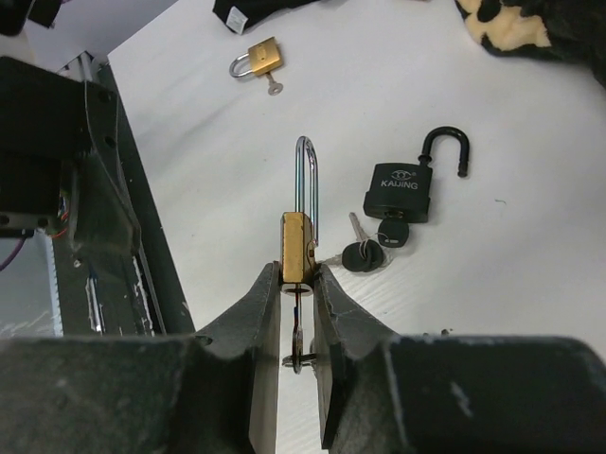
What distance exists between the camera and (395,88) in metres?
0.397

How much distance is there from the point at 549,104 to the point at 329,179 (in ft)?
0.691

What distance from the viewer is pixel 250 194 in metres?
0.412

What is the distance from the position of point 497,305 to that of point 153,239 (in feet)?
1.210

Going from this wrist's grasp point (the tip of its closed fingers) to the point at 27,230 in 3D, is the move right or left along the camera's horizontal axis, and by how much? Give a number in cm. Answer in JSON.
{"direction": "left", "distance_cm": 15.9}

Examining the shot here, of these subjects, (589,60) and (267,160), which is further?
(267,160)

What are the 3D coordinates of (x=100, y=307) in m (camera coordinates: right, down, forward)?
(-0.232, 0.092, 0.422)

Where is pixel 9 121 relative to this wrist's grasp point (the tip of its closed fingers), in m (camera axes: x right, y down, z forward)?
(-0.155, -0.074, 0.047)

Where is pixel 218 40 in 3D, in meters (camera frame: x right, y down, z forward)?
(-0.125, -0.278, 0.542)

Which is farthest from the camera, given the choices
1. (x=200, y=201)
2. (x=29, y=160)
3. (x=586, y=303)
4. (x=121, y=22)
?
(x=121, y=22)

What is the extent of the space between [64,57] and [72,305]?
49.4 cm

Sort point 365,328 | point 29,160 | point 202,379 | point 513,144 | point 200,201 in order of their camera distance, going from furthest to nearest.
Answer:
point 200,201 → point 513,144 → point 29,160 → point 365,328 → point 202,379

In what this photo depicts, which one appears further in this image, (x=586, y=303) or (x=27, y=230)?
(x=586, y=303)

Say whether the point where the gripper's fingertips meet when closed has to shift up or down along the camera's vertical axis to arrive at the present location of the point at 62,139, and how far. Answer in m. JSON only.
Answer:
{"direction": "up", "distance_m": 0.070}

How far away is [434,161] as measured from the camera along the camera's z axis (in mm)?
349

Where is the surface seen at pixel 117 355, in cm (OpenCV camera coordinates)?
(-1.7, 1.2, 3.4)

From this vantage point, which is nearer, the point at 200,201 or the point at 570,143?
the point at 570,143

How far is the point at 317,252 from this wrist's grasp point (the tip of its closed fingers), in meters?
0.208

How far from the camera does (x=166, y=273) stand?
41.7 cm

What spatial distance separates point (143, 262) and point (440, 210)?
33.2 centimetres

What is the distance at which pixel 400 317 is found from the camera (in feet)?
1.009

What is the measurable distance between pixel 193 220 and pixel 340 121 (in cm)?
20.1

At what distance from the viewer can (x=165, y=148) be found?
0.494 m

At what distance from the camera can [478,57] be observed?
37.4 centimetres

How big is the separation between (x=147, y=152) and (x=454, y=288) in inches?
16.62

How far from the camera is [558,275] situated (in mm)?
278

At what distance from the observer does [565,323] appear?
265 mm
